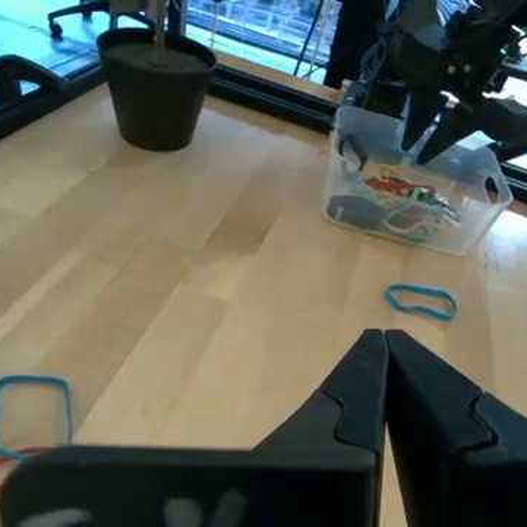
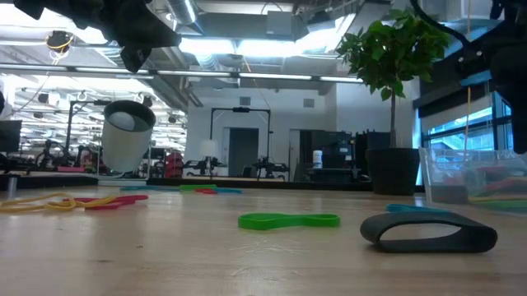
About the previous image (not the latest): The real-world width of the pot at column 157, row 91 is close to 9.9 centimeters.
